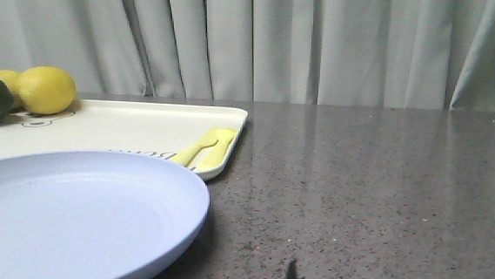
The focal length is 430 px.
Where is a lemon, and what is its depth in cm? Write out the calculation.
Location: (47, 91)
Edges: (46, 66), (46, 113)
Apparent size = 113 - 66 = 47 px
True size ≈ 6.3 cm
Depth = focal length * true size / apparent size = 430 * 6.3 / 47 = 57.6 cm
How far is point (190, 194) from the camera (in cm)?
33.8
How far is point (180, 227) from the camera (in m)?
0.310
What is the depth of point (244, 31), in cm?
70.7
